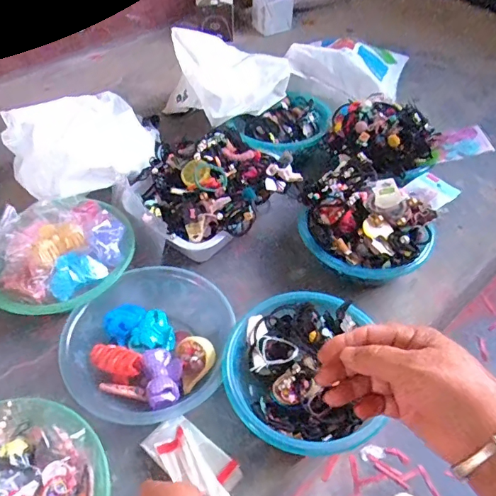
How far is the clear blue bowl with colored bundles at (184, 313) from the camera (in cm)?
66.8
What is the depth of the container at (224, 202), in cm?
82.7
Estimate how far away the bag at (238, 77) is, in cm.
97.1
